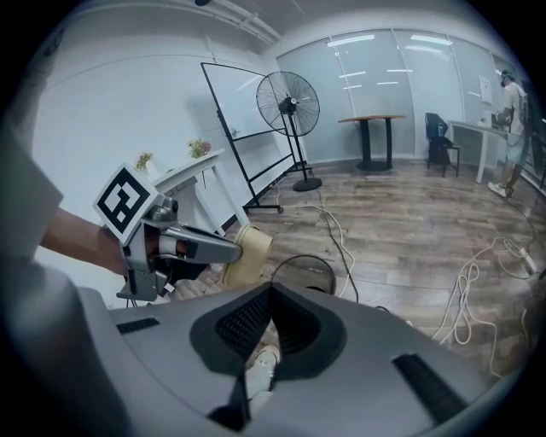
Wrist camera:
So how far away from us is the spot at pixel (161, 180) in this picture in cm?
Answer: 46.1 cm
How much farther into the scene does the bin at (303, 274) lie than the container at (248, 252) in cm?
Answer: 54.2 cm
the spot at pixel (380, 178) vs the spot at pixel (159, 270), which is further away
Answer: the spot at pixel (380, 178)
